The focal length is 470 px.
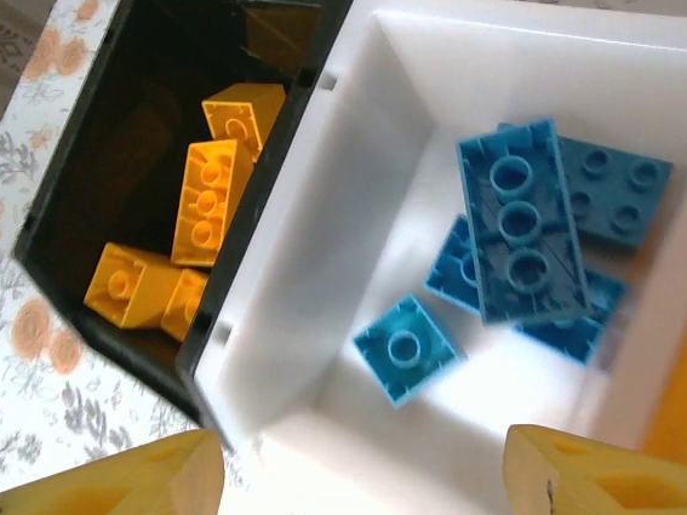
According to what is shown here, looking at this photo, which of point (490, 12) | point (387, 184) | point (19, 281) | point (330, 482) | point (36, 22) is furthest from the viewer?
point (36, 22)

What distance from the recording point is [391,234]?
8.52 inches

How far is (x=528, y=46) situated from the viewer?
0.441 ft

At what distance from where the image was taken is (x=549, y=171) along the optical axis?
0.150 meters

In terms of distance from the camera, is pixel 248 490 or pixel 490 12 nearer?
pixel 490 12

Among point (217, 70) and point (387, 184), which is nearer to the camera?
point (387, 184)

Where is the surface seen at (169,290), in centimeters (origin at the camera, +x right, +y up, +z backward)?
(-8.7, -1.6, -23.7)

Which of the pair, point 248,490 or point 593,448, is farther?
point 248,490

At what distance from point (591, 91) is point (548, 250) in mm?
49

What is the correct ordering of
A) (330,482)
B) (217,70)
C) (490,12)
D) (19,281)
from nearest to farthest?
(490,12) < (330,482) < (217,70) < (19,281)

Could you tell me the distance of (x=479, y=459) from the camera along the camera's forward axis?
0.182 meters

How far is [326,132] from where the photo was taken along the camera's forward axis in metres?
0.155

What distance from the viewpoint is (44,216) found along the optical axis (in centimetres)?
21.0

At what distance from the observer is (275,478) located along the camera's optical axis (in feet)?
0.598

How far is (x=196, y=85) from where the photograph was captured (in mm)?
247

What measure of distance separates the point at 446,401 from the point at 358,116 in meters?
0.118

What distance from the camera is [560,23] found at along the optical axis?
0.414ft

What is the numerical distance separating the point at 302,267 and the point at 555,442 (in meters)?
0.107

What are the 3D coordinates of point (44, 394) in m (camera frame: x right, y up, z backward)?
(-0.192, -0.088, -0.304)

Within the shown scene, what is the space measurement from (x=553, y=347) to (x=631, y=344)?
52mm

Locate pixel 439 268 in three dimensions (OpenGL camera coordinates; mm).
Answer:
(37, -4, -181)

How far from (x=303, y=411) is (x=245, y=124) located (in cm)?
14.2

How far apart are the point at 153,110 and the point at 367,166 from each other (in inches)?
4.76
